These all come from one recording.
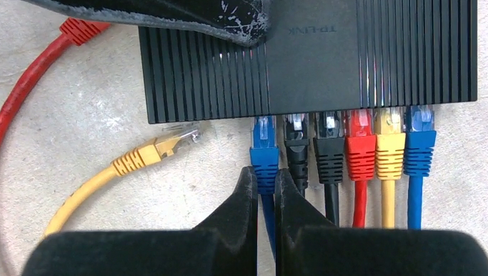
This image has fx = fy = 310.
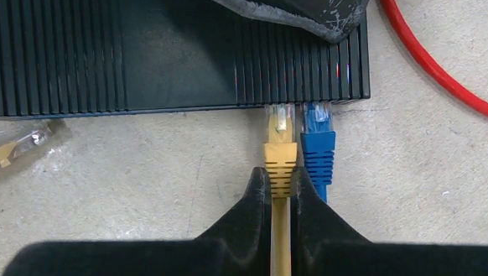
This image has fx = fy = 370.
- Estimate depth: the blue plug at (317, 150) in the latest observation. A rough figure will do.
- It's 0.14 meters away.
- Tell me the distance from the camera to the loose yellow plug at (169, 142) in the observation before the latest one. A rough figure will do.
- Close to 0.15 meters.
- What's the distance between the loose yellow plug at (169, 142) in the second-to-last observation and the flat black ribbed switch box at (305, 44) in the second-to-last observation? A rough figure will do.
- That's roughly 0.08 meters.
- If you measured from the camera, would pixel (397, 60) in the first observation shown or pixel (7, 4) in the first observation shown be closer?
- Pixel (397, 60) in the first observation shown sits closer.
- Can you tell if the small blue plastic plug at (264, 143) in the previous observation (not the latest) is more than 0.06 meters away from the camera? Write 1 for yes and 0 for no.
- 1
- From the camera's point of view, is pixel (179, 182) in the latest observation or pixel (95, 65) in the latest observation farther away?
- I think pixel (179, 182) in the latest observation.
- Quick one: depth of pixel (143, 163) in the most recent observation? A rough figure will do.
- Its depth is about 0.16 meters.
